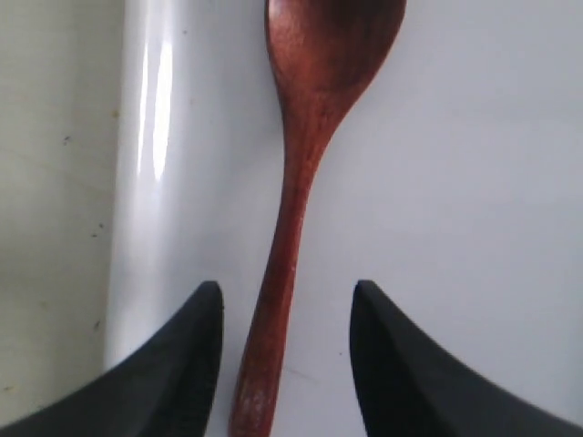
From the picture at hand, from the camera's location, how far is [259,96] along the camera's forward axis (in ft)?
0.503

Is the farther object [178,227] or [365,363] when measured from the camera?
[178,227]

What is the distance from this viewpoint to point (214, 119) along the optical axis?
6.11 inches

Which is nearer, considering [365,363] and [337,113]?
[365,363]

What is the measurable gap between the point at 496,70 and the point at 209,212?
10.8 centimetres

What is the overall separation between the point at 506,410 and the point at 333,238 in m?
0.094

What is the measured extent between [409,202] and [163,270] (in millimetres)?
90

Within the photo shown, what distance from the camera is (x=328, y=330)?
0.529 ft

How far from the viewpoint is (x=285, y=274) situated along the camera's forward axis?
5.94 inches

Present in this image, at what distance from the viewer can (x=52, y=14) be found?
15.4 centimetres

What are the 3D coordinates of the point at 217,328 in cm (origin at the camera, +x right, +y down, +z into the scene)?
(-1.8, 3.1, 10.9)

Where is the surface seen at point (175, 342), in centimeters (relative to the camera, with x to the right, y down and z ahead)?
(-2.2, 2.7, 8.6)

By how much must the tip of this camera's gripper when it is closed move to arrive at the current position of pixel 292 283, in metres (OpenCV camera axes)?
(0.001, -0.003, 0.034)

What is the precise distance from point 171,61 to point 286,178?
0.182ft

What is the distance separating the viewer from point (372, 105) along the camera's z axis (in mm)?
152

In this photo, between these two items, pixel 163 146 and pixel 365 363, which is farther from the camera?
pixel 163 146

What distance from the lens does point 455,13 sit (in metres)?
0.148

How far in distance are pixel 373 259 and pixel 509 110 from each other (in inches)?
2.66

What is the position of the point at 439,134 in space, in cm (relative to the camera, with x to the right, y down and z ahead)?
(5.1, -2.2, 15.3)

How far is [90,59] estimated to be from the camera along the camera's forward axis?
15.5 cm

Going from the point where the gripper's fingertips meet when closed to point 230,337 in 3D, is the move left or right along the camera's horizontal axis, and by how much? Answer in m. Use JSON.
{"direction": "left", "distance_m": 0.021}

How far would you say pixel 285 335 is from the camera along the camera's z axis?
0.518ft

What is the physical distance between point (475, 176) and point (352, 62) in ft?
0.189

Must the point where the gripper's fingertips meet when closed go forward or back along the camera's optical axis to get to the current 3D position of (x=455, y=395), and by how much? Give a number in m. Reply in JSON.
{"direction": "back", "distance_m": 0.049}

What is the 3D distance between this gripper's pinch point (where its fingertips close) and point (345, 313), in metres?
0.046
